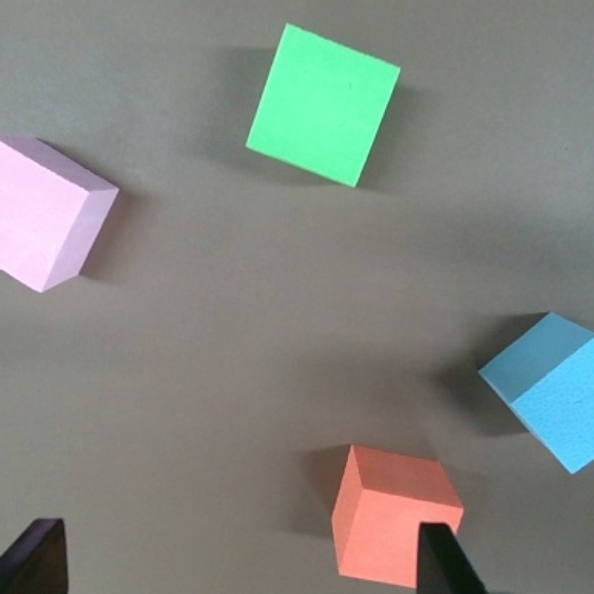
the green block @ column 327, row 93, width
I need it in cm. Leave out the unit.
5.9
what is distance of the blue block @ column 559, row 377 to the camera
I need it in cm. Leave out the unit.
32.8
How far away from the viewer does the purple block @ column 30, row 211 sit, in cm? Leave out the unit.
31.4
I'm trying to tell which is farther from the camera, the orange block @ column 391, row 493 or the green block @ column 327, row 93.
orange block
